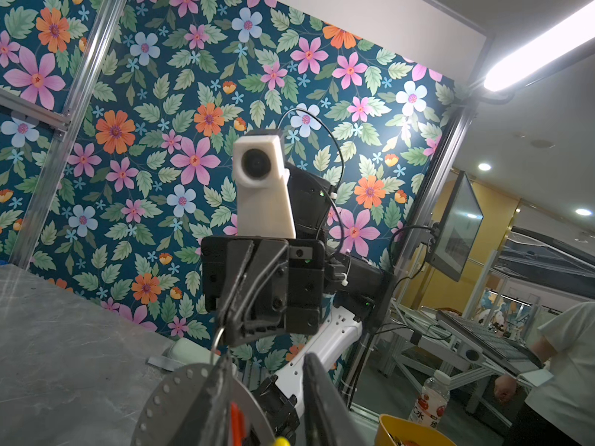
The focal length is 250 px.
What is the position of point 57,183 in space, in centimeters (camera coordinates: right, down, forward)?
(-70.3, -10.9, 65.1)

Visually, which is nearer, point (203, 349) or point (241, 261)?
point (241, 261)

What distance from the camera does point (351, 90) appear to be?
72.4cm

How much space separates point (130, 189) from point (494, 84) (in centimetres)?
95.0

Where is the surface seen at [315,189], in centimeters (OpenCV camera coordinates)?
(1.7, -3.4, 27.5)

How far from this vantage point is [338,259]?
1.088 feet

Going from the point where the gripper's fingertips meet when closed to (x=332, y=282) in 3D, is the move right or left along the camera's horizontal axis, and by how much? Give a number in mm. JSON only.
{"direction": "right", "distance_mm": 51}

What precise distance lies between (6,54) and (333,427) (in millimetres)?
840

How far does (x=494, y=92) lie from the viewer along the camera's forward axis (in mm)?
637

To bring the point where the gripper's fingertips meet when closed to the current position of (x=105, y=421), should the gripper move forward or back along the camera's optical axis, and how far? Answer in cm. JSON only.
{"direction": "forward", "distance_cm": 28.0}

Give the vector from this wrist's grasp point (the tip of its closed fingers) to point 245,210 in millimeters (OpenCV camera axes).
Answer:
(-33, -61, 112)

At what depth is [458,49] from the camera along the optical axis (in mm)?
771

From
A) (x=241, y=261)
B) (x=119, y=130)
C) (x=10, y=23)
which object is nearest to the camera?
(x=241, y=261)

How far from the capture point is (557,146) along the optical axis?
2498 millimetres

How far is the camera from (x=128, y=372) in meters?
0.480

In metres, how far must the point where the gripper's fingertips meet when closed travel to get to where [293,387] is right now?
0.384

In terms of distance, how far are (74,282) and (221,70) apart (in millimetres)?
725

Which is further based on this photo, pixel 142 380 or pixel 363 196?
pixel 363 196

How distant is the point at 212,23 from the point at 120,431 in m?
0.906

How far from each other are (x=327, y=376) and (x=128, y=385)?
566mm

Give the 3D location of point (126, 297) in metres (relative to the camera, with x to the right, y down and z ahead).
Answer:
(-0.512, 0.207, 0.689)

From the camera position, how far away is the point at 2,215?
0.561 meters

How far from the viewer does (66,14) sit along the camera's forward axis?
55.2 centimetres

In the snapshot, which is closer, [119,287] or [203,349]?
[203,349]

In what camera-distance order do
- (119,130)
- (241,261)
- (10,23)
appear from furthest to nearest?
(119,130) → (10,23) → (241,261)

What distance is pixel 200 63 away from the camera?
68.7cm

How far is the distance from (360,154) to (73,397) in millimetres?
806
